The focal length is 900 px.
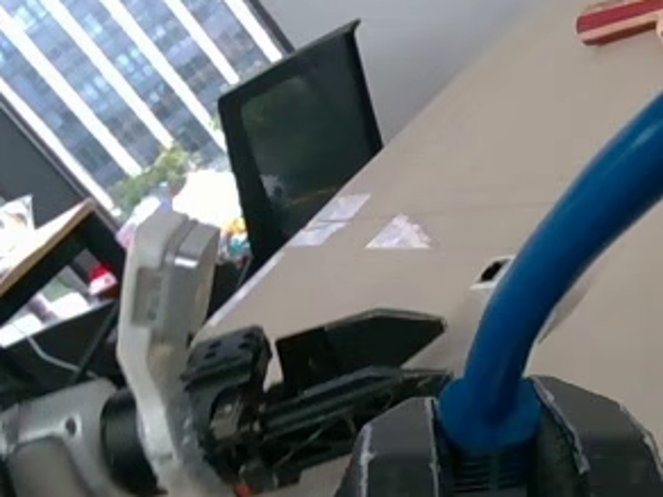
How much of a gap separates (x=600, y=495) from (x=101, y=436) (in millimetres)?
310

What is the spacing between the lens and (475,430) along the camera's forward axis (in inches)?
3.33

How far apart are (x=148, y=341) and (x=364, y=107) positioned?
0.727m

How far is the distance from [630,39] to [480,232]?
0.669 ft

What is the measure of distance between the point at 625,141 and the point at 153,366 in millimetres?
287

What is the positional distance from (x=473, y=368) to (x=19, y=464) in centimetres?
30.8

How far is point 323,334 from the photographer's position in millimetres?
381

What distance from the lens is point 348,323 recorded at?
0.386 meters

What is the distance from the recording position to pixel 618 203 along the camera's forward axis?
0.211 ft

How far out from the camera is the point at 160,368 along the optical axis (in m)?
0.334

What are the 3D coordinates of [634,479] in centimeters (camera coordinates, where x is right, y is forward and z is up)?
(2.5, 7.1, -1.9)

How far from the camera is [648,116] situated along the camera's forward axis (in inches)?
2.46

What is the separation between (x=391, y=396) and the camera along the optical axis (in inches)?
13.31

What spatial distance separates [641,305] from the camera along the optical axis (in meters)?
0.327

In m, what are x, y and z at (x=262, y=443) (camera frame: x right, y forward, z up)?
(-0.026, 0.336, -0.074)

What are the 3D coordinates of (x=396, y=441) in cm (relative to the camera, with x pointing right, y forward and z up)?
(0.6, 8.1, -1.8)

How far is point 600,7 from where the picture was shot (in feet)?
2.080
